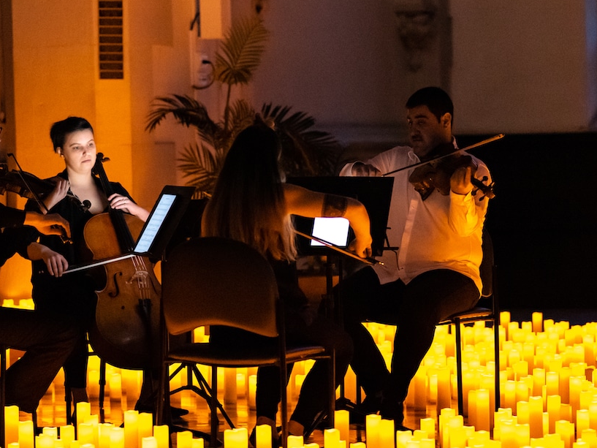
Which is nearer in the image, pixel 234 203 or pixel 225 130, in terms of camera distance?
pixel 234 203

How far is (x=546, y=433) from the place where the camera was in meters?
9.41

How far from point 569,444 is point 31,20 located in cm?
690

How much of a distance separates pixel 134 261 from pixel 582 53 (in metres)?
9.46

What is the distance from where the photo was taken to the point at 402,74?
20.5m

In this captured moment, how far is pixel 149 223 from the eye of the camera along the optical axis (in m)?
9.37

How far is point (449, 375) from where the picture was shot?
1094 centimetres

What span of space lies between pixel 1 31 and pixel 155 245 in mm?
6620

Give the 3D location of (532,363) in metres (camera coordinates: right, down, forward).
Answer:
(1.13, 0.67, 12.21)

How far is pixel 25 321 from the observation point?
30.4 ft

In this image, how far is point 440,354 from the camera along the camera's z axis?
1201 cm

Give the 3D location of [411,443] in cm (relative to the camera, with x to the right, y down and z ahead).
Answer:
(38, 73, 845)

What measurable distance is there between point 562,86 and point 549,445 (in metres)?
10.8

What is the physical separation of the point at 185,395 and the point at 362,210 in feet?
9.00

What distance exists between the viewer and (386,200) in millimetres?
9436

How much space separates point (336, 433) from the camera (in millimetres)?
8467

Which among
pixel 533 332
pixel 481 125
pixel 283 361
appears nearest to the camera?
pixel 283 361

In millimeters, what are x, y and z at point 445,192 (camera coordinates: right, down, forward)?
(575, -123, 9877)

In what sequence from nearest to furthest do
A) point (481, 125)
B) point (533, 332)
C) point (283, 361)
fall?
point (283, 361)
point (533, 332)
point (481, 125)

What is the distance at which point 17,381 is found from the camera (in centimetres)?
958

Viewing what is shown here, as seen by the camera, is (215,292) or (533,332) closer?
(215,292)

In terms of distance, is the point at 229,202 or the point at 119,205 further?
the point at 119,205

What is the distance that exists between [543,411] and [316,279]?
6.41 meters
